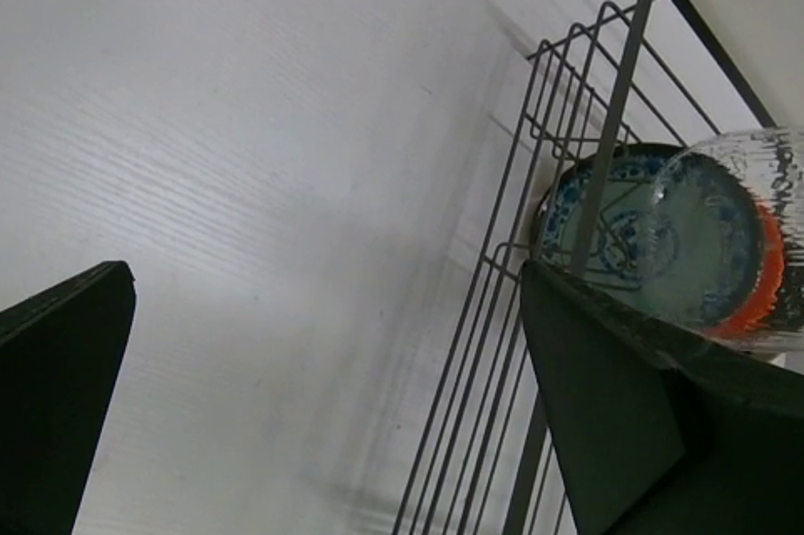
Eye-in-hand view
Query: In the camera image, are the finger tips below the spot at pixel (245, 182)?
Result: Yep.
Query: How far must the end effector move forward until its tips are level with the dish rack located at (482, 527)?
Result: 2.9 cm.
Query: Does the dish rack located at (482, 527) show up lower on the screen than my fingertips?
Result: Yep.
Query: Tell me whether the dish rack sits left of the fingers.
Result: Nope.
